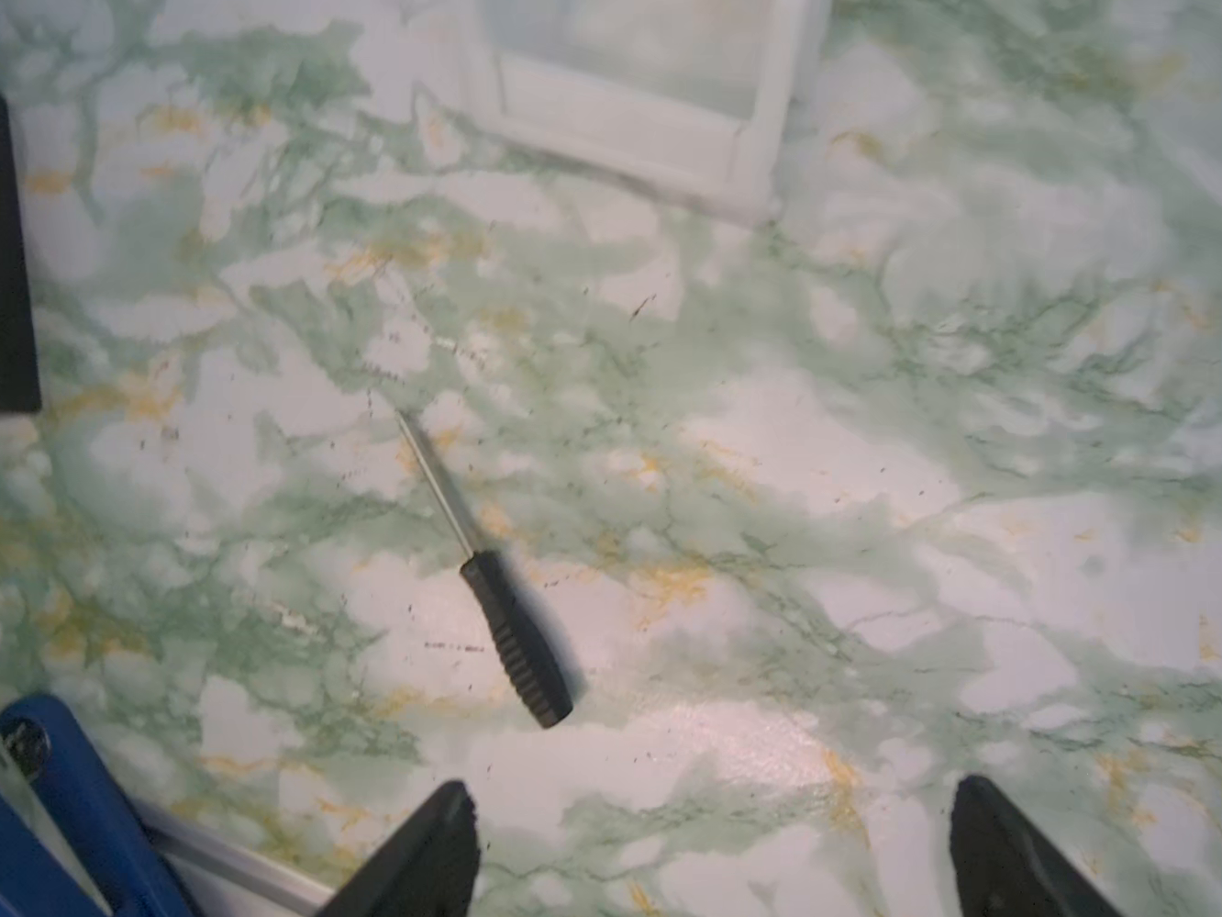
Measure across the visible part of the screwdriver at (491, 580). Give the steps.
Real span ≈ 12.1 cm
Edge pixels: (432, 454), (557, 722)
Apparent span = √((557 - 432)² + (722 - 454)²) = 296 px
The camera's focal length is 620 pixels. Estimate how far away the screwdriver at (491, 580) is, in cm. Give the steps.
Distance from the camera = focal length × real span / apparent span = 620 × 12.1 / 296 = 25.3 cm
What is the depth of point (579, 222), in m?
0.27
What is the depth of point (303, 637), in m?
0.28
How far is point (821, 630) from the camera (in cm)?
25.8
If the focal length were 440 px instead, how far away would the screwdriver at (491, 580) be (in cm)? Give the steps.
Distance from the camera = focal length × real span / apparent span = 440 × 12.1 / 296 = 18.0 cm
